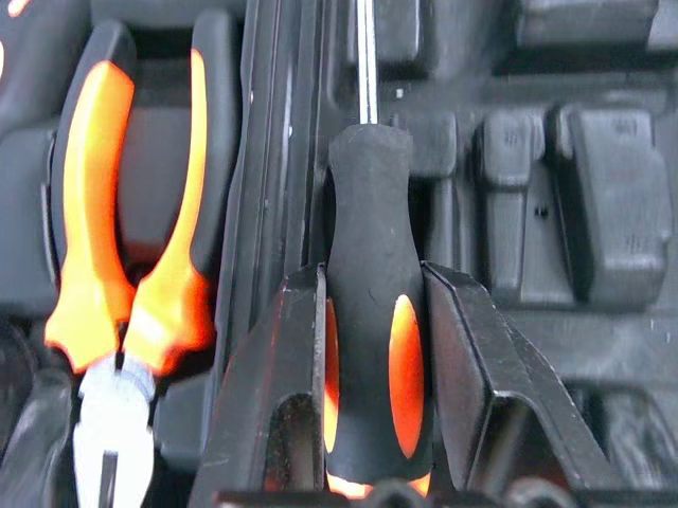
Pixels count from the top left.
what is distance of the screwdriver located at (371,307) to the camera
About 81 mm from the camera.

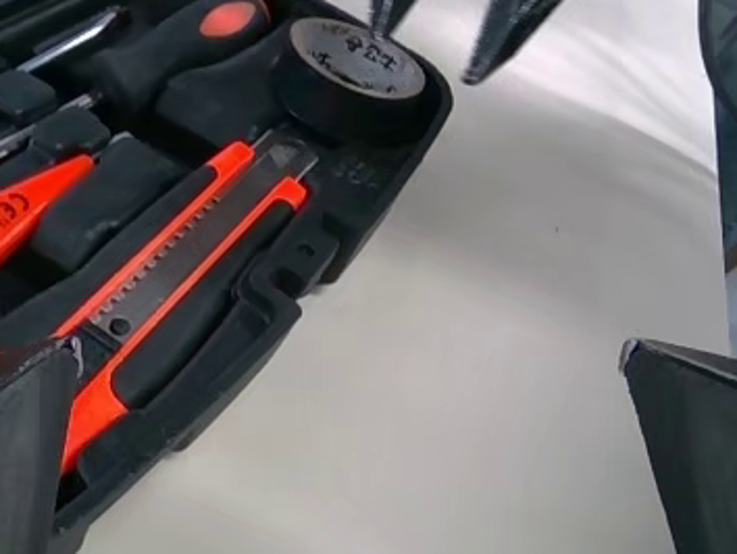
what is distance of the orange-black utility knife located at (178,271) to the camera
About 205 mm from the camera.

